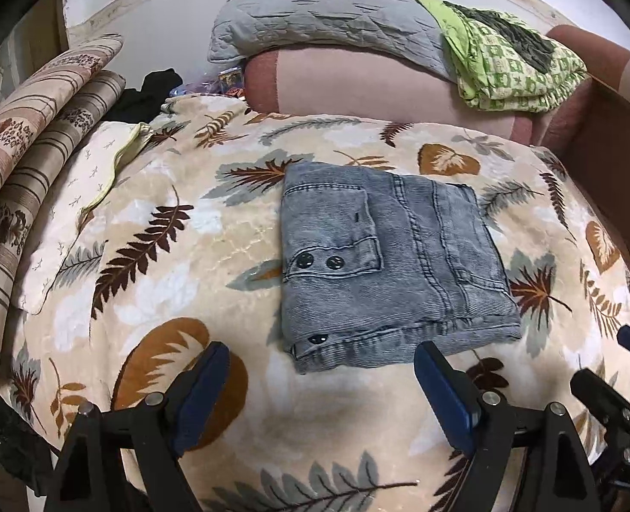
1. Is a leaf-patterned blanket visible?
Yep
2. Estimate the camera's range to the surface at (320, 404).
About 0.169 metres
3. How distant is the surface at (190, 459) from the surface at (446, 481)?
About 0.193 metres
